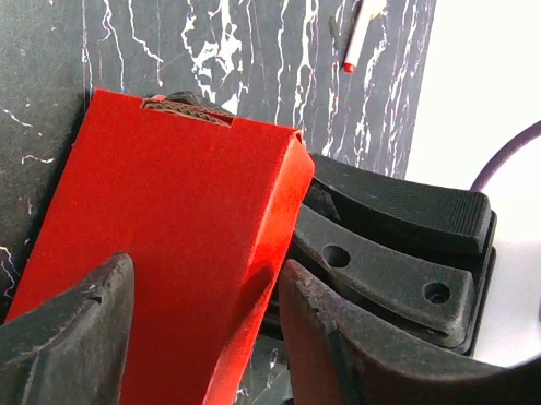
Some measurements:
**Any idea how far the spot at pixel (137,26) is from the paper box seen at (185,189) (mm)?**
82 millimeters.

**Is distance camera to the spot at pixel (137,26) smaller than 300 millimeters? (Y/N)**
Y.

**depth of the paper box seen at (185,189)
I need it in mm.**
147 millimeters.

